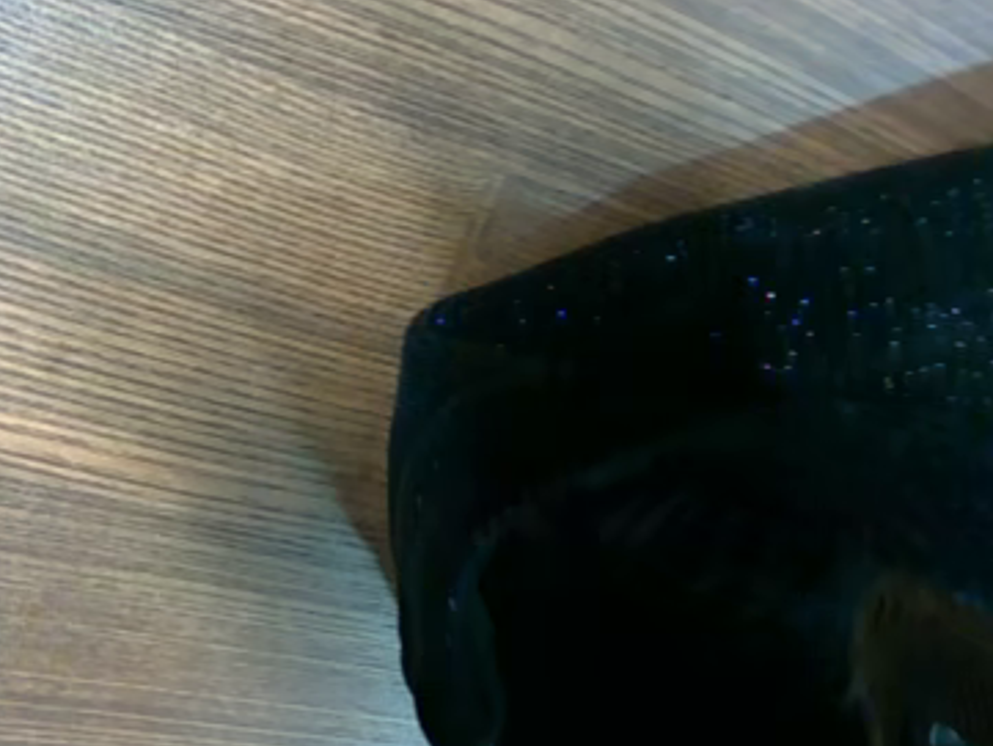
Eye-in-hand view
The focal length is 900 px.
How much approach distance remains between the fingertips and the black cloth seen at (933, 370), in mm? Digits only.
113
How far must I translate sideways so my jaws align with the black cloth, in mm? Digits only. Positive means right.
123
